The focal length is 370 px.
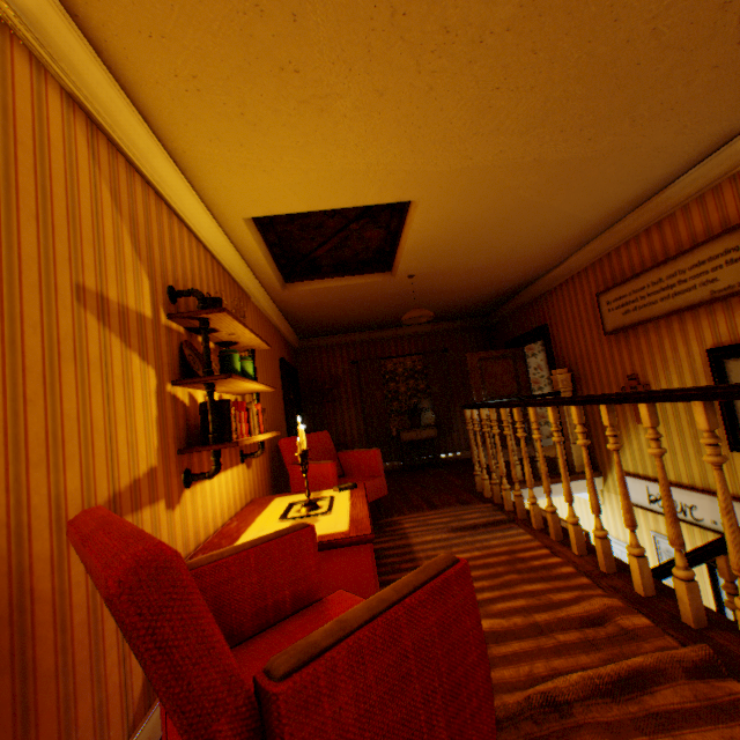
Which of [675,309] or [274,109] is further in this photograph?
[675,309]

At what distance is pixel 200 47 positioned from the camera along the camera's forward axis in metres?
1.79

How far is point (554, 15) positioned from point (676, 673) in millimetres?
3138

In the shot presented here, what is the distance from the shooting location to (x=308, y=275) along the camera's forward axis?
523cm

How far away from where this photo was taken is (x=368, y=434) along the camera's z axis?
829cm

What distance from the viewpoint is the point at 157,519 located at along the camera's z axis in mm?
1954

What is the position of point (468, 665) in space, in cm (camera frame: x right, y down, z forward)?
(29, 85, 107)

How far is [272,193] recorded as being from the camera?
2996mm

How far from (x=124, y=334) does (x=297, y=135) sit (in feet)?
5.42

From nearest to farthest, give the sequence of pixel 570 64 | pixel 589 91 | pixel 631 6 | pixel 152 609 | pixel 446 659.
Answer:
pixel 152 609
pixel 446 659
pixel 631 6
pixel 570 64
pixel 589 91

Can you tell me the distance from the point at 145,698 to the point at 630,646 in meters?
2.33

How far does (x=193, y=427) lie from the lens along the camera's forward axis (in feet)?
8.33

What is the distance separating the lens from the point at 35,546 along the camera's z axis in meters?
1.22

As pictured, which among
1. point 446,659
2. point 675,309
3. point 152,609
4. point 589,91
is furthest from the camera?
point 675,309

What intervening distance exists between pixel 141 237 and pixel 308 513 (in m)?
2.08

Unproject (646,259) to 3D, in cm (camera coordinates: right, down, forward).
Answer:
(318, -127, 425)

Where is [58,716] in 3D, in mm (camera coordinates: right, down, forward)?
(-1027, 1142, 1220)

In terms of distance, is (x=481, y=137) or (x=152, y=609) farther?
(x=481, y=137)

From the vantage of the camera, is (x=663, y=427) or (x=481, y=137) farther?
(x=663, y=427)

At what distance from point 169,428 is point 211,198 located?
1.87 meters

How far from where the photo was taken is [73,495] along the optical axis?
4.61 feet

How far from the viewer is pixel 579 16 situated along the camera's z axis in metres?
1.89

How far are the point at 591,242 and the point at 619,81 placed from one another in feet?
9.63
